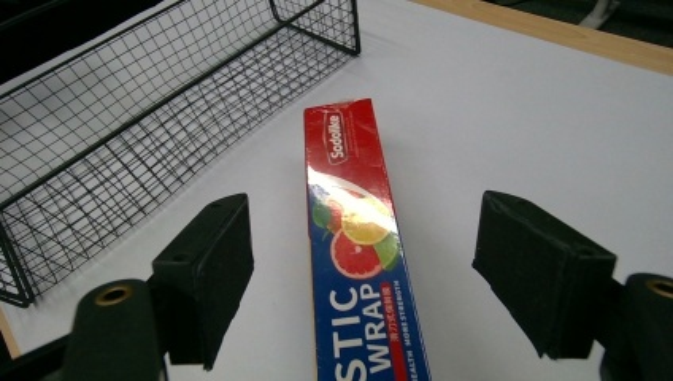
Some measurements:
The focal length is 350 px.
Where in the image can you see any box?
(353, 207)
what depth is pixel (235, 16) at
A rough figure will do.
45 centimeters
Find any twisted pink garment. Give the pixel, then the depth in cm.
not in this picture
